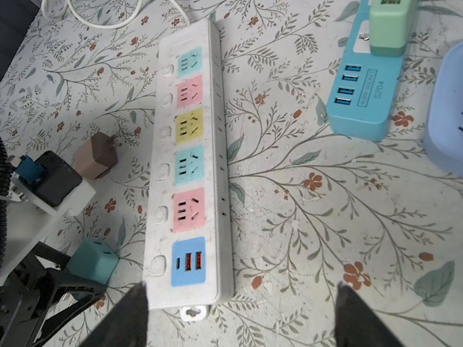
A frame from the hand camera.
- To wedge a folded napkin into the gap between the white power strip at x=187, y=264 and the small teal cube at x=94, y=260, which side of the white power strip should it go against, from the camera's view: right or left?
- Left
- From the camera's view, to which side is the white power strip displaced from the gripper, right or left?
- Left
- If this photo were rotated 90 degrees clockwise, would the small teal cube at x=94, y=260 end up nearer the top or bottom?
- Top
